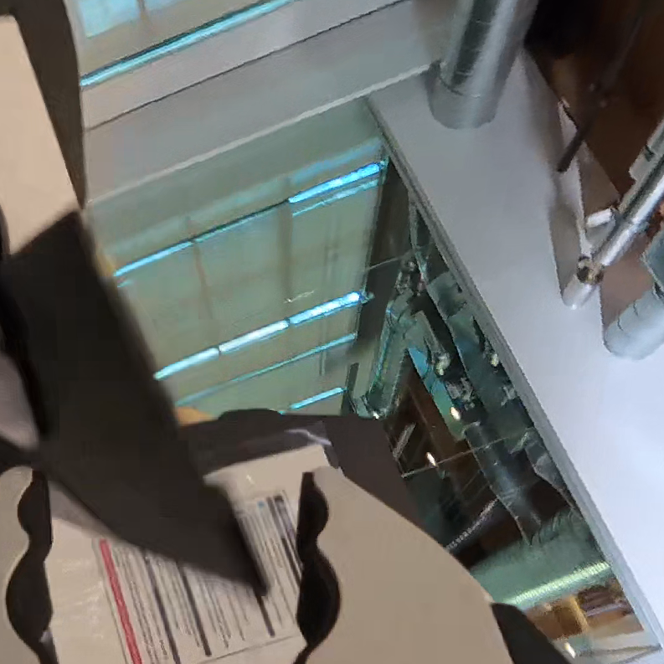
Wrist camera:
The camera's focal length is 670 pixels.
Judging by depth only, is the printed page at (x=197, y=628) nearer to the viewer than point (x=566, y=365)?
Yes.
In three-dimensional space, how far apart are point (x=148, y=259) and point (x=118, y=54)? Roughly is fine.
1.5 m.
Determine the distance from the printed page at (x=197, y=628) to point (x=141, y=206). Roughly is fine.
3.5 m.
